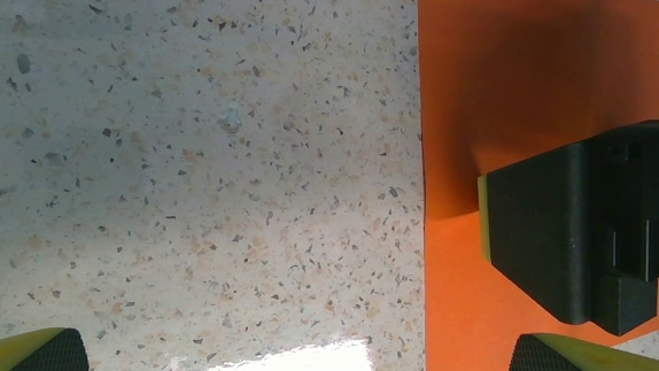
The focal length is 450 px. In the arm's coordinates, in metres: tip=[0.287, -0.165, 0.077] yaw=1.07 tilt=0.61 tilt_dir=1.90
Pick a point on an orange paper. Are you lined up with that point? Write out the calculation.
Orange paper: at (535, 67)
Going straight down, the gripper lands at: (214, 280)
Error right in the image ≈ 0.156 m
Error up in the image ≈ 0.088 m
Image right, in the arm's axes = (cos(yaw), sin(yaw)) = (cos(1.07), sin(1.07)) = (0.480, 0.877)
Image up, in the arm's axes = (-sin(yaw), cos(yaw)) = (-0.877, 0.480)
Move = error right × image right + error up × image up = 0.156 × (0.480, 0.877) + 0.088 × (-0.877, 0.480) = (-0.002, 0.179) m
Goal = tip + move = (0.287, -0.165) + (-0.002, 0.179) = (0.285, 0.014) m
Distance to move = √((-0.002)² + 0.179²) = 0.179 m
Lined up (within 0.02 m)? 0.179 ≥ 0.02, so no
